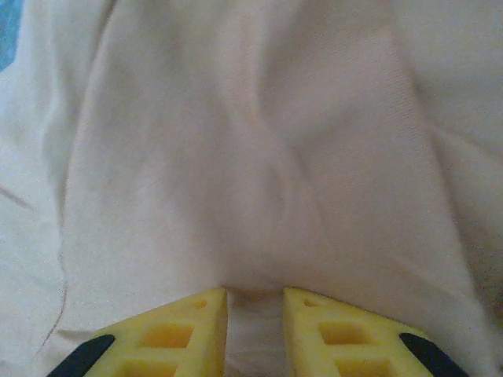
How far forward until the jaws are level with the cloth at <257, 147>? I need it in millimetres. Roughly is fine.
=> 16 millimetres.
Based on the wrist camera, what up or down move of the end effector aligns it with the cloth at <257, 147>? I need it in millimetres. Roughly is fine.
=> 44 millimetres up.
